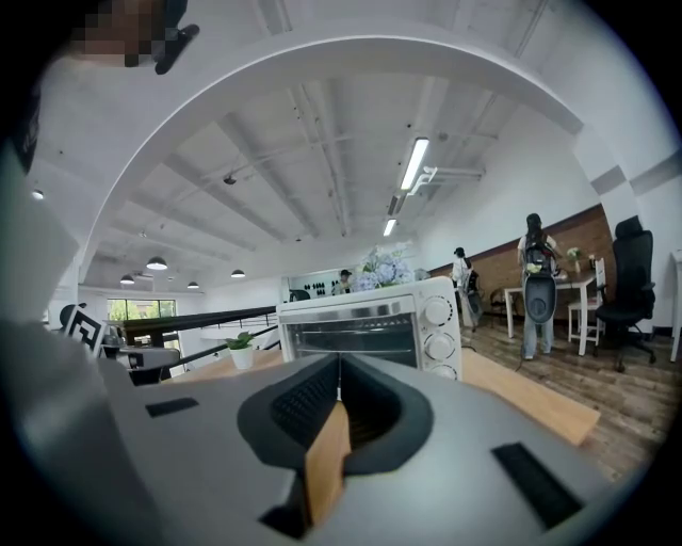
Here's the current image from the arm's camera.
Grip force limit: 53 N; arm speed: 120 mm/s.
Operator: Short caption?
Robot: Gripper facing a countertop oven in a bright room
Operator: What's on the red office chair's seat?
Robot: The office chair is black, not red.
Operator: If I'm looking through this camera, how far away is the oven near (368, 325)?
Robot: ~0.33m
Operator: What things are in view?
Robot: Oven, flowers, potted plant, office chair, tables, people, ceiling lights
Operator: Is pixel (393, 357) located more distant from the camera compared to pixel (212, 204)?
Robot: no
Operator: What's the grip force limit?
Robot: 53 N
